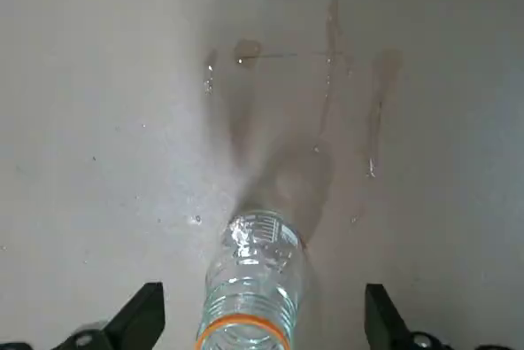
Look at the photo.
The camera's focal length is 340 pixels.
the bottle near x=252, y=315 z distance from camera: 15 cm
